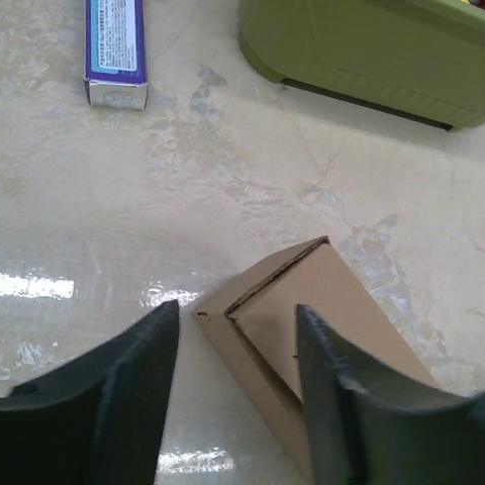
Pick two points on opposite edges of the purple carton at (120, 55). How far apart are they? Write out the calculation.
Actual size ~ 4.7 cm
Edge pixels: (86, 55), (144, 55)
Apparent size = 144 - 86 = 58 px
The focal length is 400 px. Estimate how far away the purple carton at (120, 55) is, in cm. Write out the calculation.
Distance = focal length * actual size / apparent size = 400 * 4.7 / 58 = 32.4 cm
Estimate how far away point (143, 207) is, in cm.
34.5
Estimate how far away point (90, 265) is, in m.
0.319
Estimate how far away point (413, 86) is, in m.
0.404
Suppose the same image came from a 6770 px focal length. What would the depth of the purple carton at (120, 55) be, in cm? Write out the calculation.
Distance = focal length * actual size / apparent size = 6770 * 4.7 / 58 = 548.6 cm
